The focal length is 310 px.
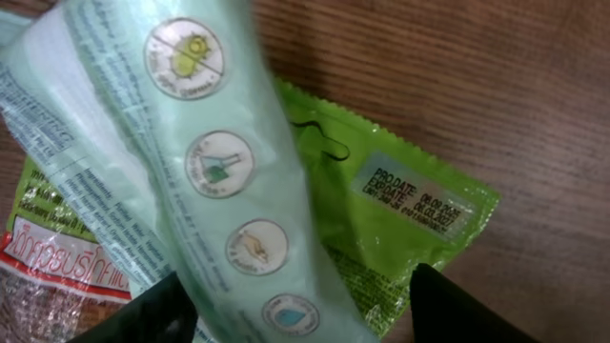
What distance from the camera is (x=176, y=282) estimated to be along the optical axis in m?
0.081

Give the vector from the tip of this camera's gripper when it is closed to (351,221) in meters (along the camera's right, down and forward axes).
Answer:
(0.017, -0.016, 0.015)

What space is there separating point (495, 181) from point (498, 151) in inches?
0.46

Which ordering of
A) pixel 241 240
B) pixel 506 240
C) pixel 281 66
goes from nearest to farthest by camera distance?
pixel 241 240 < pixel 281 66 < pixel 506 240

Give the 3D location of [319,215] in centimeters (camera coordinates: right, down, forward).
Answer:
(0.5, 1.5, 10.9)

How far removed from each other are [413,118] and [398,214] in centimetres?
3.4

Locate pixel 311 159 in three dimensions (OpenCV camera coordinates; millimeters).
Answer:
(2, -4, 106)

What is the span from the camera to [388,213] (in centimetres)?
10.9

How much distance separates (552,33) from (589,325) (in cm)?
12.7

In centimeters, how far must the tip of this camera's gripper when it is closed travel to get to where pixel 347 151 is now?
4.5

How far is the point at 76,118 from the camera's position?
0.253ft

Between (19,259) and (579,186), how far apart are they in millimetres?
211

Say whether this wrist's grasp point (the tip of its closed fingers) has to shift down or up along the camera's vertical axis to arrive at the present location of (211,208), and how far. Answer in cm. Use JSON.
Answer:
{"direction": "up", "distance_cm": 2.6}

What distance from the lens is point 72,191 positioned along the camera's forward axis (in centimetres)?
8.7

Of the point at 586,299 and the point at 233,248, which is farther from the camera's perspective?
the point at 586,299

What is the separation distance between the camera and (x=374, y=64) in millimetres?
101

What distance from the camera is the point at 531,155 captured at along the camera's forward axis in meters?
0.113

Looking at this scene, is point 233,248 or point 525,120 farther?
point 525,120

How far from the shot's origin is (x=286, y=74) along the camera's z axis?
100 mm

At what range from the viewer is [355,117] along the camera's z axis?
0.103 metres

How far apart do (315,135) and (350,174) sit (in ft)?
0.059

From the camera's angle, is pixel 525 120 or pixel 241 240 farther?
pixel 525 120

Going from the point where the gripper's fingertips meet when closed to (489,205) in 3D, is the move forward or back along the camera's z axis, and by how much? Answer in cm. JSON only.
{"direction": "forward", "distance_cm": 2.0}

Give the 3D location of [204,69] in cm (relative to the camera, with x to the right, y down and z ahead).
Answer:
(-2.1, -2.2, 6.5)

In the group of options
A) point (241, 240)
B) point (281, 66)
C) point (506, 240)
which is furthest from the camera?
point (506, 240)

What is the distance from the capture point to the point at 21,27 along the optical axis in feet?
0.301

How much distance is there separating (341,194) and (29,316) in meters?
0.130
